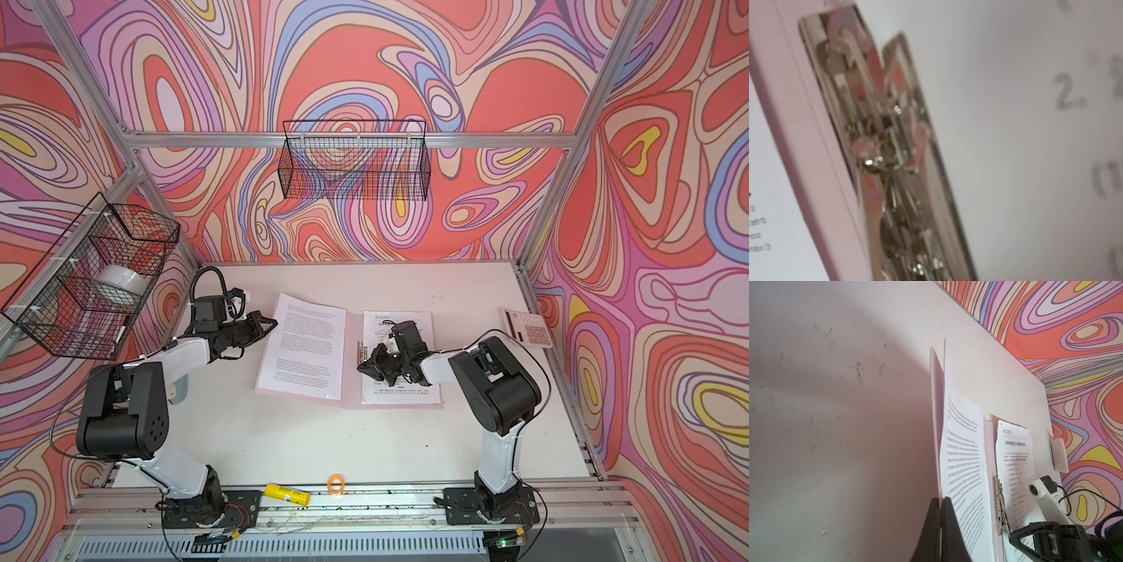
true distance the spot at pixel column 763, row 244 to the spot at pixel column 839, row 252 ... 1.8 inches
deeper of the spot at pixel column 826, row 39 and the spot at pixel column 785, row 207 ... the spot at pixel column 785, row 207
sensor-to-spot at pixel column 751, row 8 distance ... 4.6 inches
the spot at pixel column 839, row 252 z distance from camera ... 4.7 inches
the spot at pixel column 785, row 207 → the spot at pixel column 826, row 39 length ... 2.6 inches
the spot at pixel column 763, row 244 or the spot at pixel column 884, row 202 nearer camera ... the spot at pixel column 884, row 202
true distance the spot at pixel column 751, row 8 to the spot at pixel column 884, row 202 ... 2.7 inches
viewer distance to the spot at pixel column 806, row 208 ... 4.8 inches
